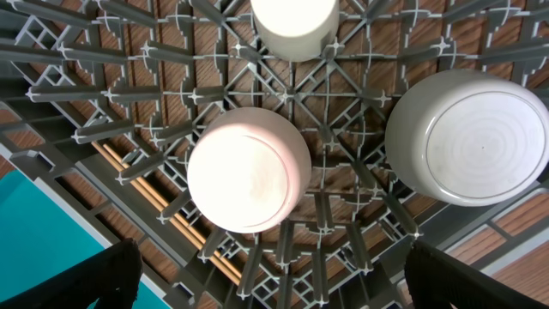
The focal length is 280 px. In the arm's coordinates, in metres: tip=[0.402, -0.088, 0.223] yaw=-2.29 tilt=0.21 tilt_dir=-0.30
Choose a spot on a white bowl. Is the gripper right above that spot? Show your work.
White bowl: at (467, 131)
Spot straight below the gripper: (287, 157)
Error right in the picture ≈ 0.134 m
Error up in the picture ≈ 0.024 m
Picture right, in the arm's axes = (cos(yaw), sin(yaw)) = (cos(-2.29), sin(-2.29)) = (-0.659, -0.752)
Picture up, in the arm's axes = (-sin(yaw), cos(yaw)) = (0.752, -0.659)
Move = error right × picture right + error up × picture up = 0.134 × (-0.659, -0.752) + 0.024 × (0.752, -0.659) = (-0.070, -0.117) m
Goal = tip + move = (0.402, -0.088) + (-0.070, -0.117) = (0.332, -0.205) m
Distance to move = √((-0.070)² + (-0.117)²) = 0.136 m
Lined up (within 0.02 m)? 0.136 ≥ 0.02, so no
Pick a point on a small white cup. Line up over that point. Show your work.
Small white cup: at (296, 22)
Spot straight below the gripper: (287, 157)
Error right in the picture ≈ 0.005 m
Error up in the picture ≈ 0.097 m
Picture right, in the arm's axes = (cos(yaw), sin(yaw)) = (cos(-2.29), sin(-2.29)) = (-0.659, -0.752)
Picture up, in the arm's axes = (-sin(yaw), cos(yaw)) = (0.752, -0.659)
Move = error right × picture right + error up × picture up = 0.005 × (-0.659, -0.752) + 0.097 × (0.752, -0.659) = (0.070, -0.068) m
Goal = tip + move = (0.402, -0.088) + (0.070, -0.068) = (0.472, -0.156) m
Distance to move = √(0.070² + (-0.068)²) = 0.098 m
Already lined up (within 0.02 m)? 0.098 ≥ 0.02, so no
